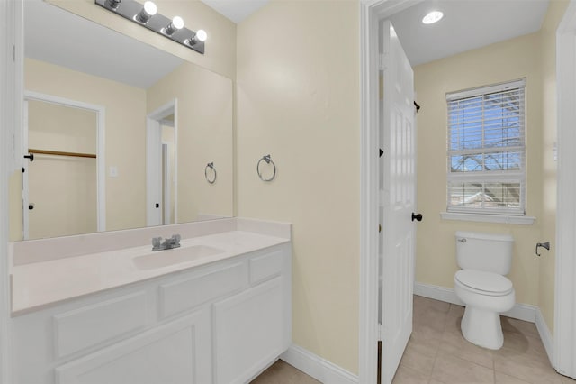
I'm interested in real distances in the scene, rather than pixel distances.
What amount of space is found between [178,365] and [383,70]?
1.77 metres

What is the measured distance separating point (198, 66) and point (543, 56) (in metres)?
2.69

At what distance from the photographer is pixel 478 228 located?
245 centimetres

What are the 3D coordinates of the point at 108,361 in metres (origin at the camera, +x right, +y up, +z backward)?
(-0.64, -0.61, -0.91)

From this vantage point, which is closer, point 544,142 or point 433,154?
point 544,142

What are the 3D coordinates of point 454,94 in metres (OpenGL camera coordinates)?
(1.67, 0.98, -2.58)

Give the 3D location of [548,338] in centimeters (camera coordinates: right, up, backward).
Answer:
(184, -103, -181)

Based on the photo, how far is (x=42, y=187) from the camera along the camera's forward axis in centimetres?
125

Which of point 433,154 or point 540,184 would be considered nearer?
point 540,184

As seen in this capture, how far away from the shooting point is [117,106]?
1.49 meters

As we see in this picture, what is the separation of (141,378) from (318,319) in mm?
963

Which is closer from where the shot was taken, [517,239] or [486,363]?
[486,363]

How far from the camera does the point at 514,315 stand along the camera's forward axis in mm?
2289

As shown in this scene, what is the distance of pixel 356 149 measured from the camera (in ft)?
4.65

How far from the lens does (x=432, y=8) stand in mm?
1846

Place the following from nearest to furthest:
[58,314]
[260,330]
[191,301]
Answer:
1. [58,314]
2. [191,301]
3. [260,330]

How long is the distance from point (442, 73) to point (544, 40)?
740 mm

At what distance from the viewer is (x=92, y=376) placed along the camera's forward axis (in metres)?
0.88

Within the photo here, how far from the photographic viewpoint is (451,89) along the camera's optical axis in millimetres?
2557

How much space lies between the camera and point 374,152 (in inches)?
53.7

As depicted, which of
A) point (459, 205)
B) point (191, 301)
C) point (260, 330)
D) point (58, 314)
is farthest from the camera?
point (459, 205)

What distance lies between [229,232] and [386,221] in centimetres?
114

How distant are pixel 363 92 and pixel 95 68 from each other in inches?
57.5
